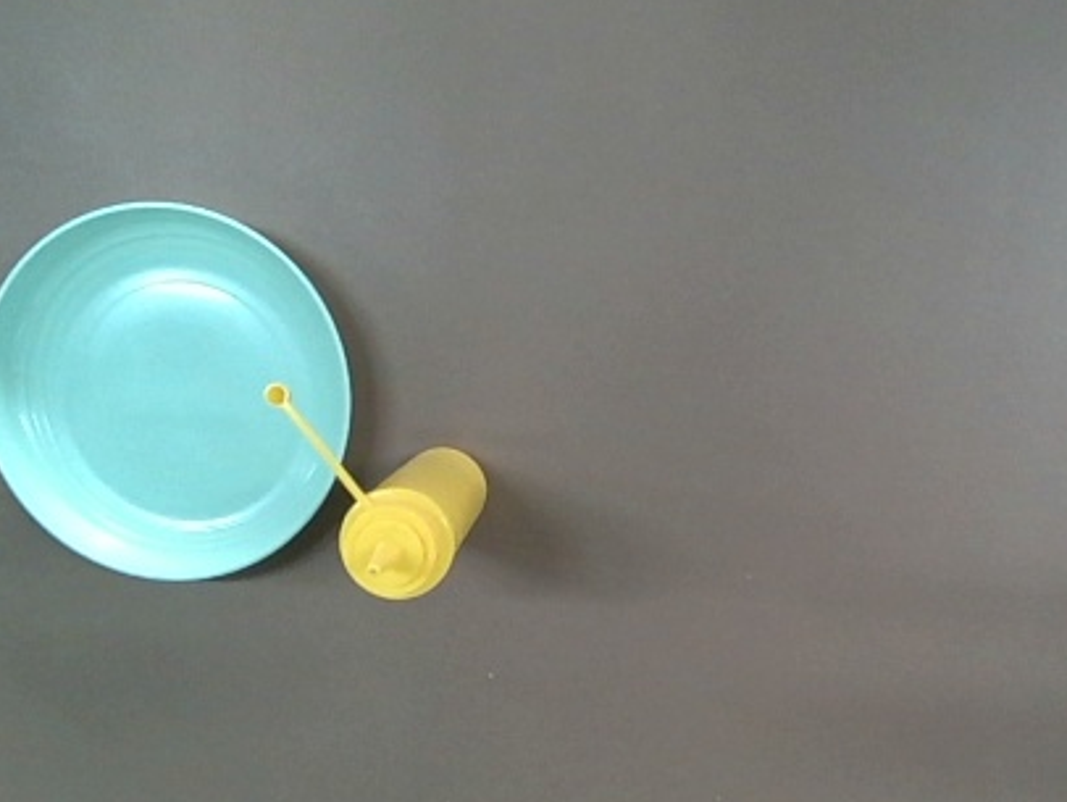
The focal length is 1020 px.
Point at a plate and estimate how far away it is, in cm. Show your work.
Pixel: (140, 332)
Edge pixels: (26, 254), (300, 527)
Size in the image = sqrt((300 - 26)^2 + (527 - 254)^2) = 387 px
True size: about 19.8 cm
Depth = focal length * true size / size in the image = 1020 * 19.8 / 387 = 52.2 cm
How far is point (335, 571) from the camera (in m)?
0.571
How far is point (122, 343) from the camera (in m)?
0.548
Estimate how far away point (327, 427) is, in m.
0.543
